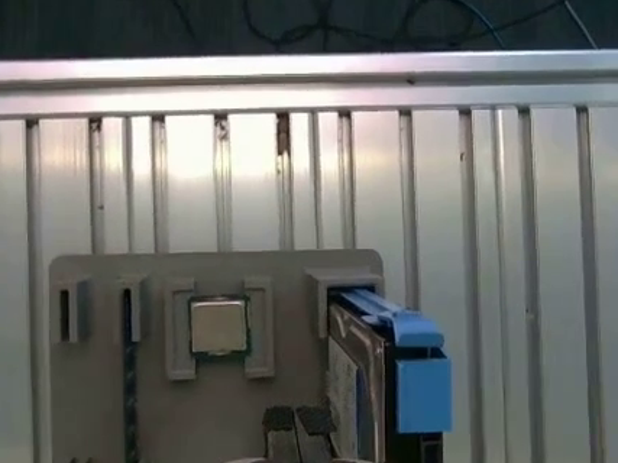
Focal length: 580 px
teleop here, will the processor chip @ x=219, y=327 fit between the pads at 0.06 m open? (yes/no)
Yes
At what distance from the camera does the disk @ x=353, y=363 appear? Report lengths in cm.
25.6 cm
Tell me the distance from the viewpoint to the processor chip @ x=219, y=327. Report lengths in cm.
34.4 cm
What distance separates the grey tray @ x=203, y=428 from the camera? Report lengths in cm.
35.3 cm
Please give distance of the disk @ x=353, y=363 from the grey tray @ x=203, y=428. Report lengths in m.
0.140 m
